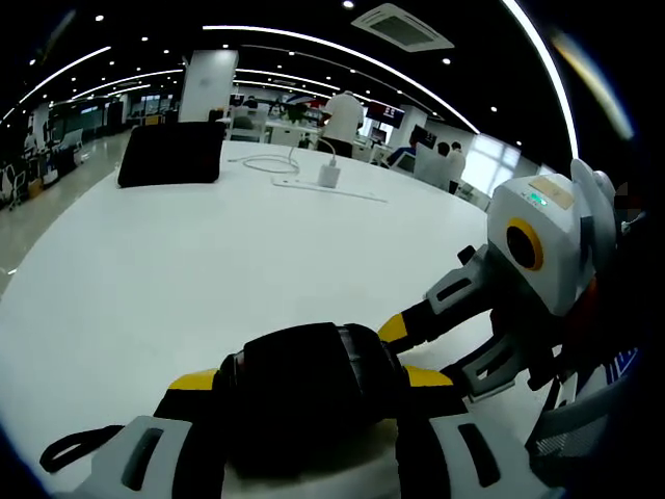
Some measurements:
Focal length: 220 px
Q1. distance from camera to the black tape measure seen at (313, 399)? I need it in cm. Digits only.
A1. 6.3

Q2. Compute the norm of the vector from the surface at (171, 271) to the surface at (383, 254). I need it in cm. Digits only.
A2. 27.7

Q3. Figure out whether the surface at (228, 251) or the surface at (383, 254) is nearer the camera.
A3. surface at (228, 251)

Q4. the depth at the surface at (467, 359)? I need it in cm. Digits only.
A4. 11.0

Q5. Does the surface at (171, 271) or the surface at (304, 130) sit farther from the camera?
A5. surface at (304, 130)

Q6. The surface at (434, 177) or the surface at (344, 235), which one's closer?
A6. surface at (344, 235)

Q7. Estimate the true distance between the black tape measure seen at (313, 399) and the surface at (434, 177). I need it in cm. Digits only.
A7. 175.6

